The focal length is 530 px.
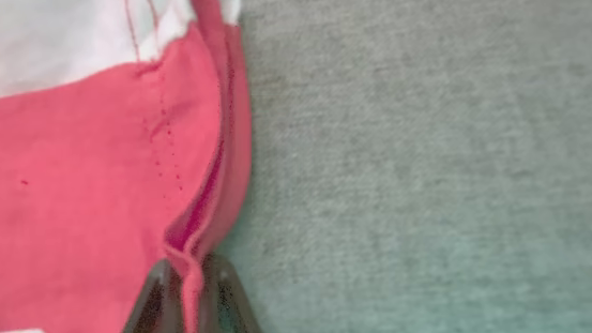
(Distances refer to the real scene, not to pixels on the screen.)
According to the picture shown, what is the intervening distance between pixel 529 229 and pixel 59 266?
0.272 ft

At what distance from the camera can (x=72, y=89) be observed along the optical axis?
117mm

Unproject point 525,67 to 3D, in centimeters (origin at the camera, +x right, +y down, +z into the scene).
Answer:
(4.4, -1.9, 11.7)

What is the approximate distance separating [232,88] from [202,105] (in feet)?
0.033

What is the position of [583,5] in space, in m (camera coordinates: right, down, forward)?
(0.057, -0.032, 0.125)

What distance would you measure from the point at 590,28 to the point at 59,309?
4.61 inches

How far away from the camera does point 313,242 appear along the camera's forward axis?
9.9 cm

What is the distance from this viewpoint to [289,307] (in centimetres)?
9.2

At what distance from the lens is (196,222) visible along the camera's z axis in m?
0.094

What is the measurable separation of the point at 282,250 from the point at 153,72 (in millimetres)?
47

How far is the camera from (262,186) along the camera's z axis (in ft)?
0.348

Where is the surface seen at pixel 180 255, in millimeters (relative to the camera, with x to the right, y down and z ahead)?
(-20, 15, 88)

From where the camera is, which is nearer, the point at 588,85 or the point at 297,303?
the point at 297,303

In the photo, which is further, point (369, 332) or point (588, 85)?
point (588, 85)

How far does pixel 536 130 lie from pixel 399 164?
0.082 ft

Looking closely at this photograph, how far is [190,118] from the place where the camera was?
4.12 inches

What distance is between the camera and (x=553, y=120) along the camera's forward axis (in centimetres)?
10.9

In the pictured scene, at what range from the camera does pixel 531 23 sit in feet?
0.405

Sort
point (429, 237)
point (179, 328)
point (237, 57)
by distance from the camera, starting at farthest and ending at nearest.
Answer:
point (237, 57) > point (429, 237) > point (179, 328)

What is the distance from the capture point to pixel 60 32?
117 mm

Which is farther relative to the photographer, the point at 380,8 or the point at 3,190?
the point at 380,8

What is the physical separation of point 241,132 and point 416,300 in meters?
0.046

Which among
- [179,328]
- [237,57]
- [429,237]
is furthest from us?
[237,57]
